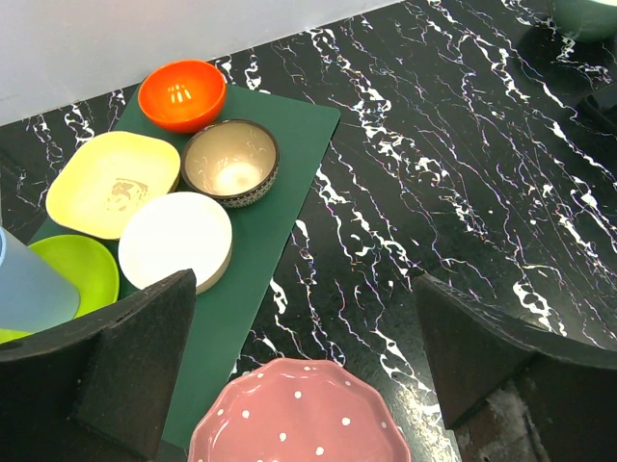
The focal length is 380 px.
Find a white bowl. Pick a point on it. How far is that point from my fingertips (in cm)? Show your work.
Where the fingertips would meet: pixel (305, 283), depth ≈ 14.9 cm
White bowl: pixel (180, 231), depth ≈ 40.9 cm
Forward = object depth − fingertip depth = 40.9 − 14.9 = 26.0 cm
Right of the fingertips ≈ -13.9 cm
Down from the fingertips ≈ -2.3 cm
Distance = √(forward² + right² + down²) = √(26.0² + (-13.9)² + (-2.3)²) = 29.6 cm
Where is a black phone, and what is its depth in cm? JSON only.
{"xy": [599, 105], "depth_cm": 49.8}
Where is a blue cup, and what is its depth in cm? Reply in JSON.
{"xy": [40, 300], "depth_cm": 35.2}
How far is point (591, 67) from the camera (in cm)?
54.9
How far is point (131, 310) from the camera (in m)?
0.099
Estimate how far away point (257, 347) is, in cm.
38.8
